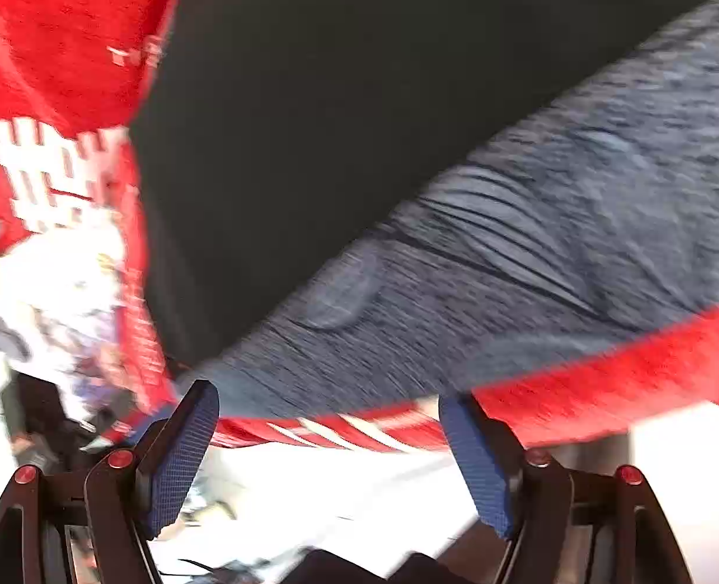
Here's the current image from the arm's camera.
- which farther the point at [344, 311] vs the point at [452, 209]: the point at [344, 311]
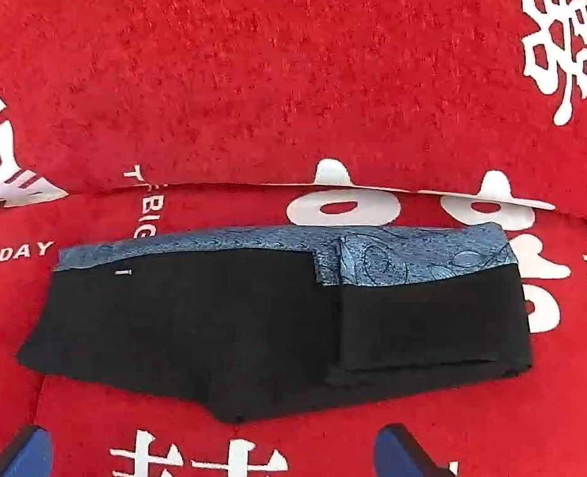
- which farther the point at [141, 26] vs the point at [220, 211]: the point at [220, 211]
